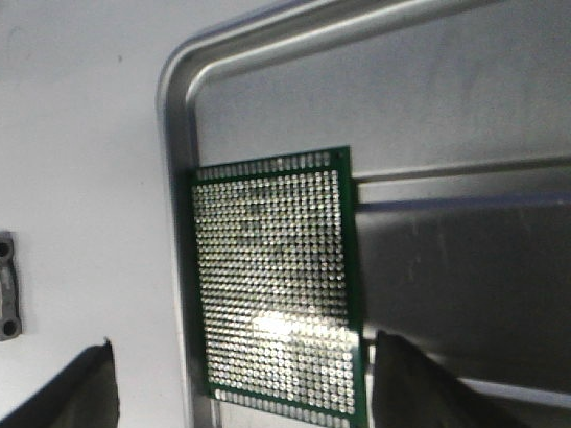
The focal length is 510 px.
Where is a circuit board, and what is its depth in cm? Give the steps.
Position in the image: (277, 242)
Endpoints: (271, 157), (287, 417)
Apparent span = √((287 - 271)² + (417 - 157)²) = 260 px
Actual span ≈ 7.9 cm
Depth = focal length × actual span / apparent span = 510 × 7.9 / 260 = 15.5 cm
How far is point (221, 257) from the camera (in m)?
0.168
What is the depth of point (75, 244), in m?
0.228
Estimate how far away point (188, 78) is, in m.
0.167
